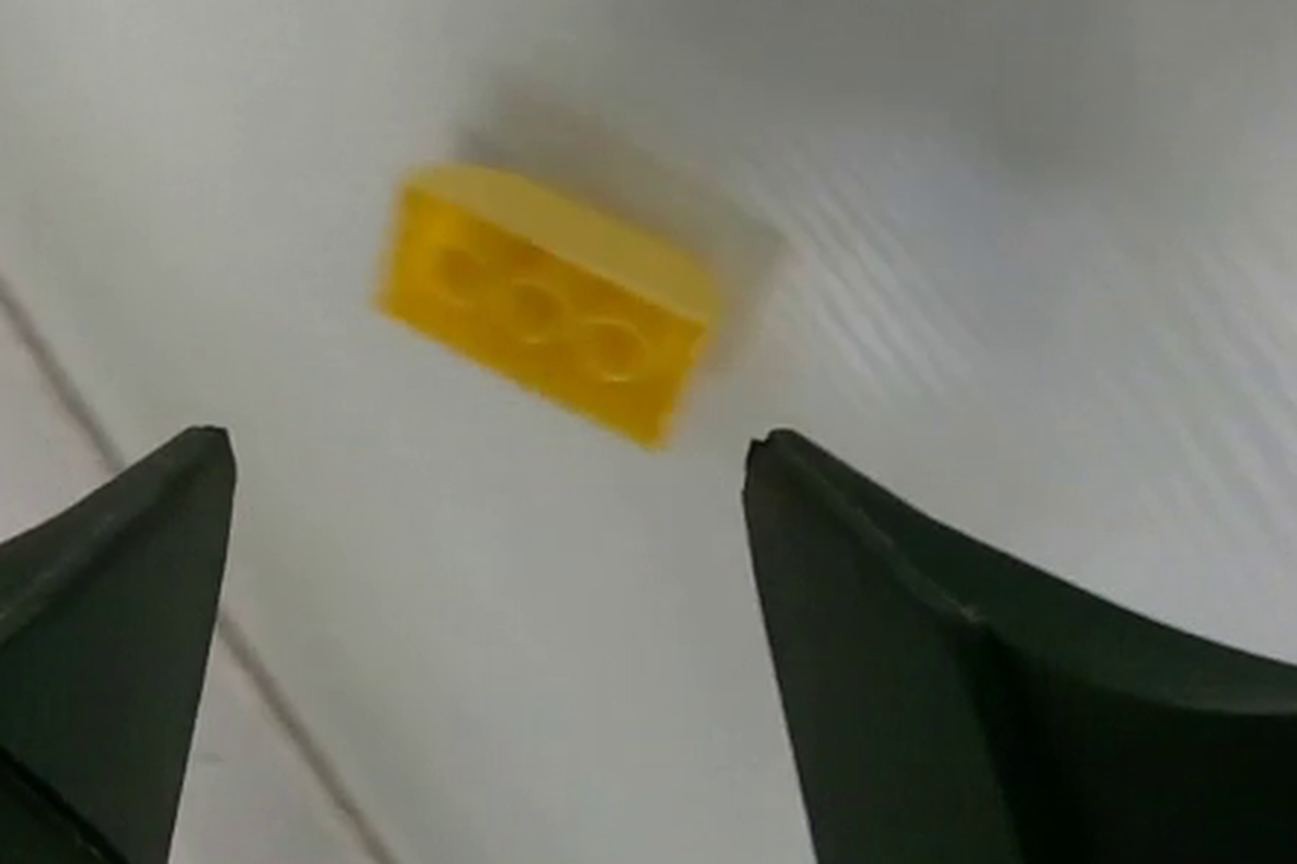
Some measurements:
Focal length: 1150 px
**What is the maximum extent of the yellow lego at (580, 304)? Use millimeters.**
Roughly 62 millimeters at its longest.

